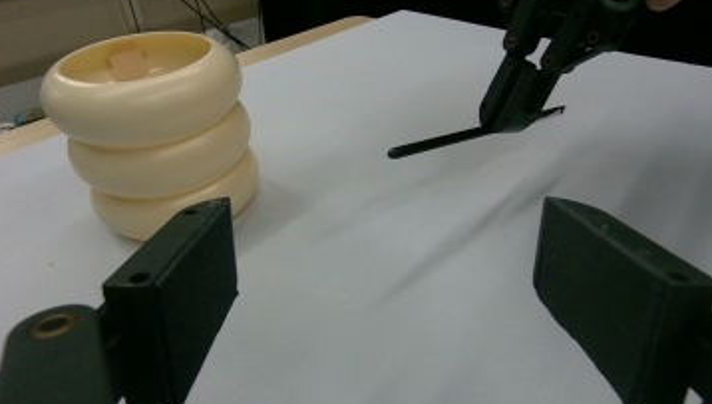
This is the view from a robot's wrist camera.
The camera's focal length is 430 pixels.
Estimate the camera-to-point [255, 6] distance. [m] 1.891 meters.
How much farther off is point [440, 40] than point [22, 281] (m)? 0.302 meters.
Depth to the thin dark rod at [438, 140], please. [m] 0.232 meters.
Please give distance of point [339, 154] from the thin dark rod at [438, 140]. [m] 0.118 meters.
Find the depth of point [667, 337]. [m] 0.068 meters.
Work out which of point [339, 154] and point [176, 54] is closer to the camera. Point [176, 54].
